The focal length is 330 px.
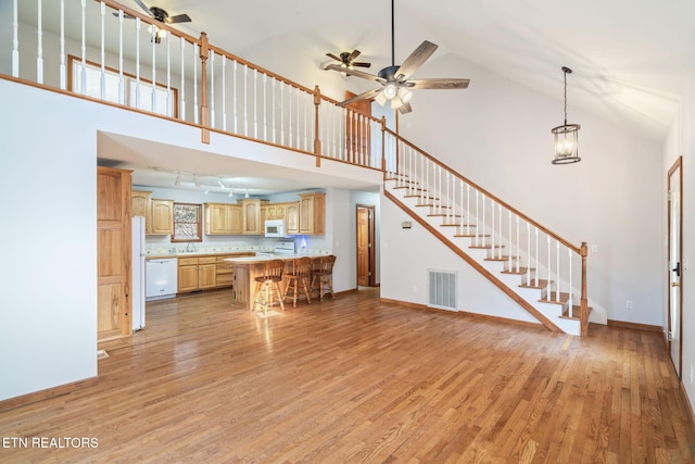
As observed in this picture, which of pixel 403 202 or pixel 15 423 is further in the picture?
pixel 403 202

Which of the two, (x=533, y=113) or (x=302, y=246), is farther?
(x=302, y=246)

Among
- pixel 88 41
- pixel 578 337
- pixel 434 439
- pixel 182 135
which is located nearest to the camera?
pixel 434 439

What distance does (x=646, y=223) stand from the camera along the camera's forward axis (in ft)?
15.9

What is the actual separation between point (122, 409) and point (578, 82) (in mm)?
5945

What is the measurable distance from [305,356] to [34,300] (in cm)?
253

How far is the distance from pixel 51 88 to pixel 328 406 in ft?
11.7

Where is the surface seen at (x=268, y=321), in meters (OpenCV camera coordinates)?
(-1.27, 1.44, 5.30)

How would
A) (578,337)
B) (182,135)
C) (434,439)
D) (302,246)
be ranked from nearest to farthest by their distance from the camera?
(434,439)
(182,135)
(578,337)
(302,246)

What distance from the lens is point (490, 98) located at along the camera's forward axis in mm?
6281

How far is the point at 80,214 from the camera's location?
3.00 meters

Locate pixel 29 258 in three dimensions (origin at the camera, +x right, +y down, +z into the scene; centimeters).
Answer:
(-265, 22, 274)

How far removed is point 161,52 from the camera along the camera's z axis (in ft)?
20.5

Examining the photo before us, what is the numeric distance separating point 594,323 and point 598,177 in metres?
2.30

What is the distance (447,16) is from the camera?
4.64 meters

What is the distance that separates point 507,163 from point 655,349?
137 inches

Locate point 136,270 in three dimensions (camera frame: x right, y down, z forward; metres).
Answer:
(-3.08, 0.55, 4.79)

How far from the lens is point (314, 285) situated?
713 cm

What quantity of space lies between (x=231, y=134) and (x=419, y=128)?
182 inches

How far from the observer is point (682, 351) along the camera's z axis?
9.86ft

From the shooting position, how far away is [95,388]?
3.03 metres

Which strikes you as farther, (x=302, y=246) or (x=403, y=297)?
(x=302, y=246)

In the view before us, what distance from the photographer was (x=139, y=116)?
3.29m
